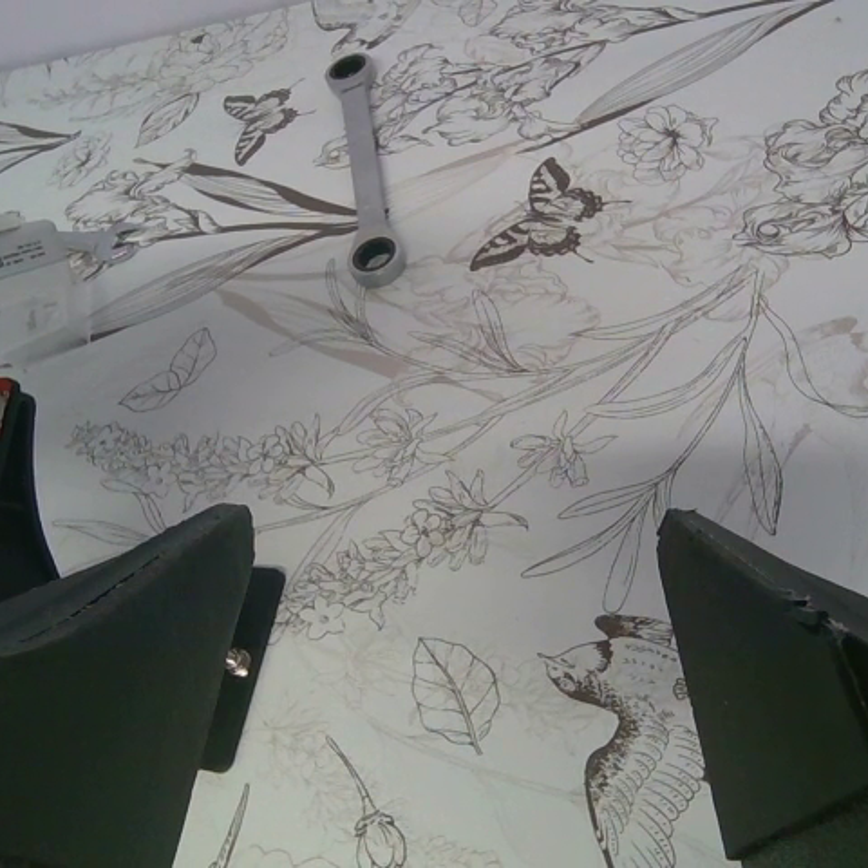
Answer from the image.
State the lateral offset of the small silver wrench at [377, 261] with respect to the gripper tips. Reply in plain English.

0.045 metres to the left to line up with the small silver wrench at [377, 261].

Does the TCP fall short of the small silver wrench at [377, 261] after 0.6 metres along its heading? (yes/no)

No.

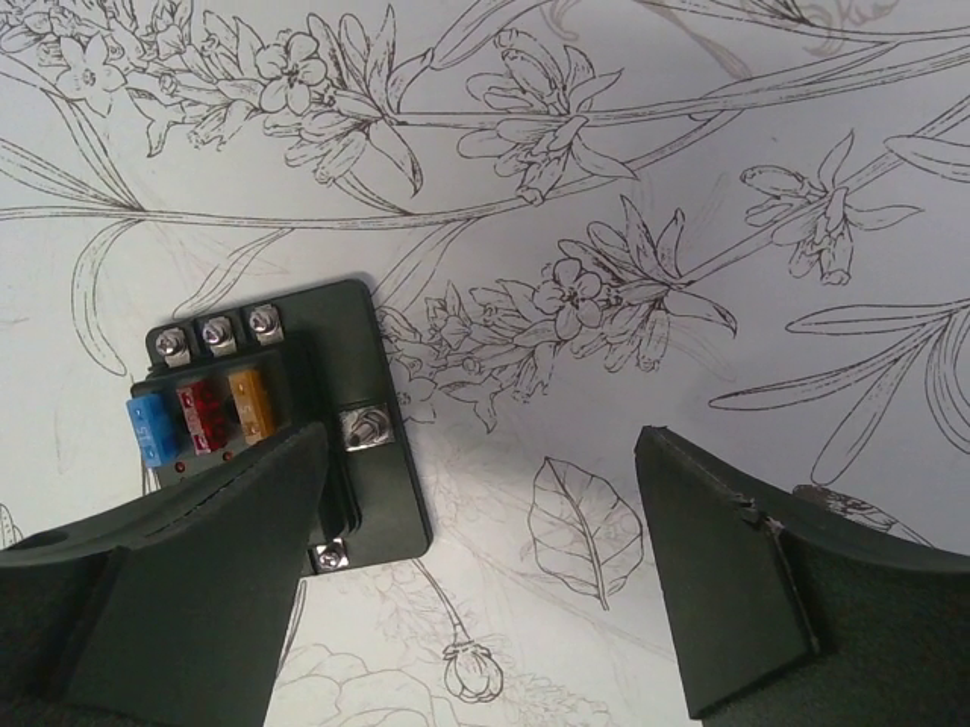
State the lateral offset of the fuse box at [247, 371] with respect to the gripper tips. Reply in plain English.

0.057 metres to the left to line up with the fuse box at [247, 371].

